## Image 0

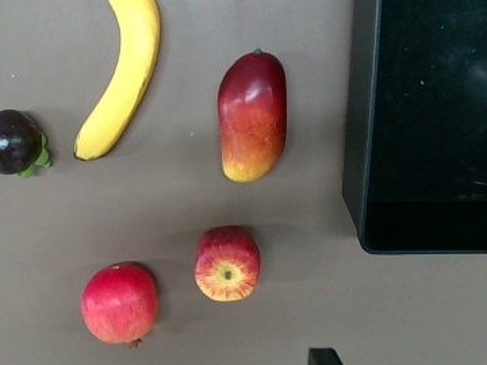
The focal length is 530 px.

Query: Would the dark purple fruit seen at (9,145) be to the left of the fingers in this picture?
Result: yes
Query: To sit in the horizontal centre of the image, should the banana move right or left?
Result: right
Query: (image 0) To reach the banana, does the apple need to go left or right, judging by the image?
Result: left
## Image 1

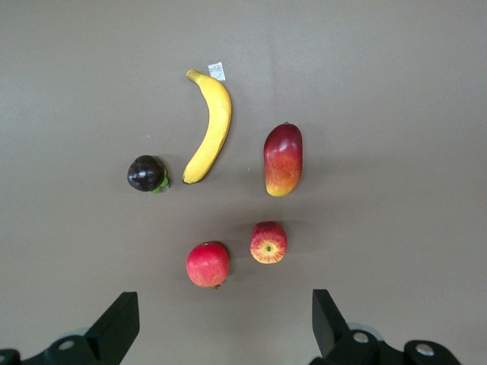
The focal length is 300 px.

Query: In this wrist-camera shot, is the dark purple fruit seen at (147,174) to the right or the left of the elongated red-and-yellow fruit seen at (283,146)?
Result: left
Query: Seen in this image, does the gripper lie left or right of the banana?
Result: right
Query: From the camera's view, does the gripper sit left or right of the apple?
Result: left
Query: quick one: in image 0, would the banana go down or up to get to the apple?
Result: down
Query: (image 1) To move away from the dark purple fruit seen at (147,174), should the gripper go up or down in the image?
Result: down
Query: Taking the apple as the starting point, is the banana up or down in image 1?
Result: up
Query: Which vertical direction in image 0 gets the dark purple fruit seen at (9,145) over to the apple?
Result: down
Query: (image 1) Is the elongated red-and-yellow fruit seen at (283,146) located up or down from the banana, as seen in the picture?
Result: down
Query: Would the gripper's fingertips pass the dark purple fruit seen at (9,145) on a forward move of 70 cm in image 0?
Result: yes
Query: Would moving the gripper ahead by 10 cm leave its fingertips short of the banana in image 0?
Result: yes
